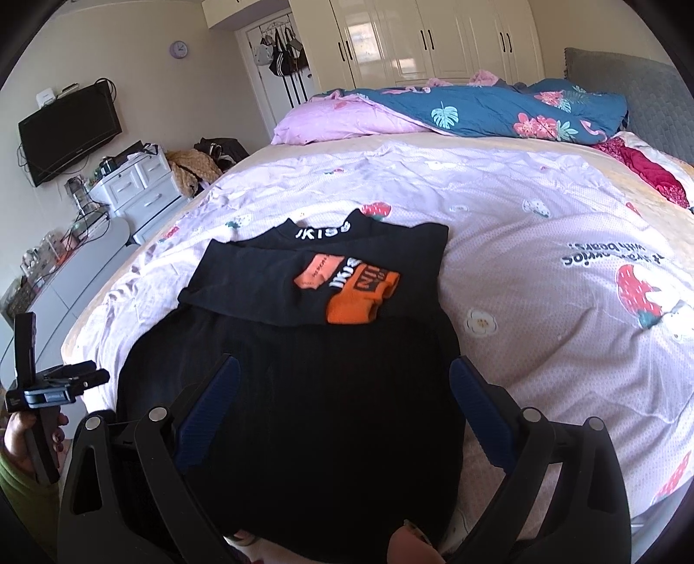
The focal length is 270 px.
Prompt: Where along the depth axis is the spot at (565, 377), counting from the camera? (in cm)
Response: 14.6 centimetres

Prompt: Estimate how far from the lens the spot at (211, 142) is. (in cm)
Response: 192.0 centimetres

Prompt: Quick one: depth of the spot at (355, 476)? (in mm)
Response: 149 millimetres

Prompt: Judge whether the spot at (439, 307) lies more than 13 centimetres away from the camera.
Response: yes

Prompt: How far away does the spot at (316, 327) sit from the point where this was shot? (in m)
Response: 0.275 metres

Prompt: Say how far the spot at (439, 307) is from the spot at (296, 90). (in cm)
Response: 354.4 centimetres

